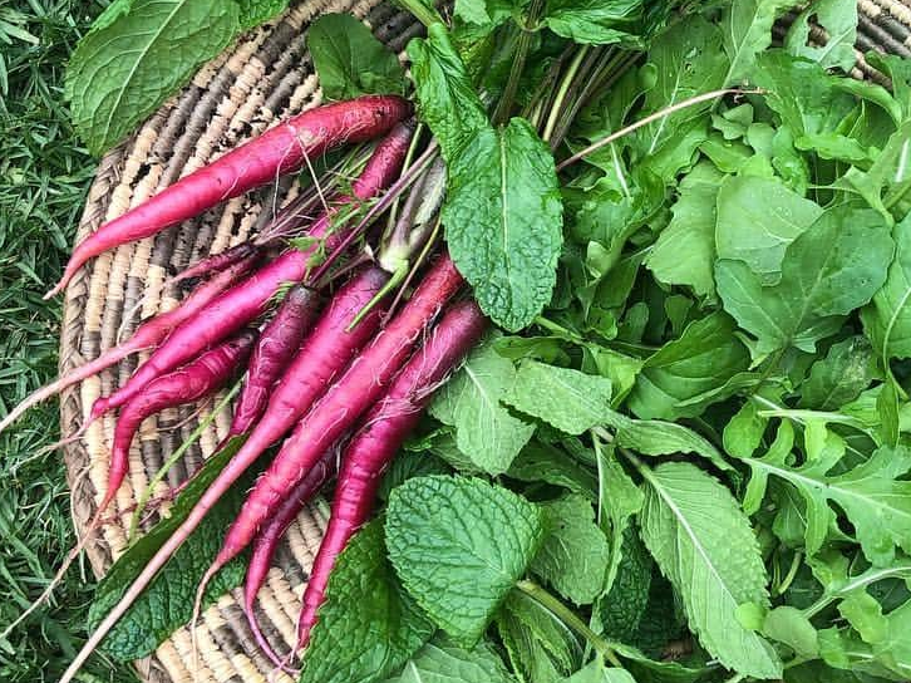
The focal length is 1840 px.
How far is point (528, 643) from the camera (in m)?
0.608
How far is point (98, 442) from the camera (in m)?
0.614
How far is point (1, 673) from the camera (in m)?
0.661
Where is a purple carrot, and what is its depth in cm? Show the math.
Position in the image: (246, 171)
Edges: (50, 293), (405, 101)
Size in pixels = sqrt((405 - 50)^2 + (293 - 101)^2) = 404 px
Real size: about 13.3 cm
Distance from the camera = focal length * real size / size in pixels = 1840 * 13.3 / 404 = 60.6 cm
